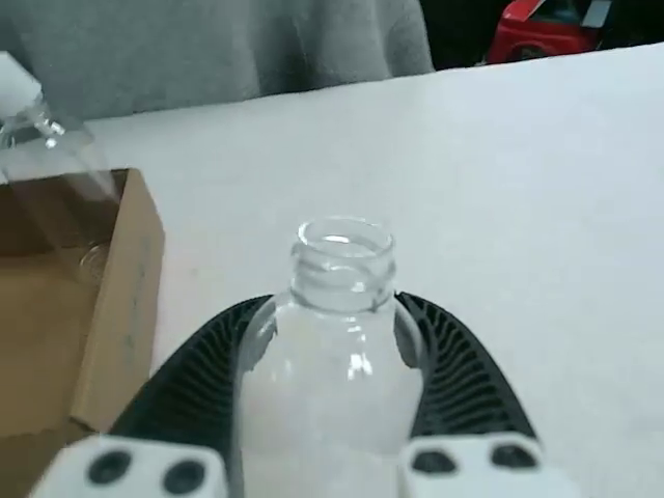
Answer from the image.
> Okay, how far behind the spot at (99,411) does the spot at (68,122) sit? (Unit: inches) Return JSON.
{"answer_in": 1.9}
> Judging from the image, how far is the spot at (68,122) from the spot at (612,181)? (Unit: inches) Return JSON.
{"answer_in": 13.0}
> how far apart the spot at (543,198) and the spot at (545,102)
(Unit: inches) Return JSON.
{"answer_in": 5.7}
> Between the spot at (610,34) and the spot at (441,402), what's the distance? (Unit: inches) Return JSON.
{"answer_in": 71.6}
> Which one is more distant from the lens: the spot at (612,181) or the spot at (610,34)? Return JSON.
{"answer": "spot at (610,34)"}
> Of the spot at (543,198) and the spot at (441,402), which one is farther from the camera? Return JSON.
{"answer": "spot at (543,198)"}
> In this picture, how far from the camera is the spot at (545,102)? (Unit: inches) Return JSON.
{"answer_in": 16.3}
